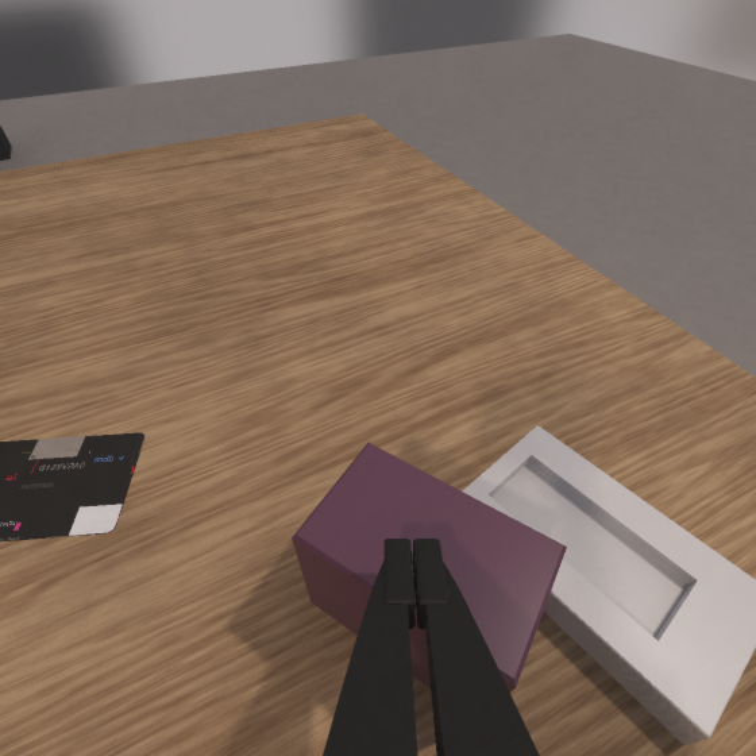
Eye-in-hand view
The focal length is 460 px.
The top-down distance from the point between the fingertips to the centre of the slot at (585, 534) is 3.1 inches.
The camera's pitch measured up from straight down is 44°.
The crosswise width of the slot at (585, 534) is 1.2 inches.
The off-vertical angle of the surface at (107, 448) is 90°.
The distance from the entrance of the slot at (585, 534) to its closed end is 0.3 inches.
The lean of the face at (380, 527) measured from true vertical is 90°.
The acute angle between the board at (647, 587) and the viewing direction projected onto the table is 41°.
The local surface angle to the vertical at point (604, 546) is 90°.
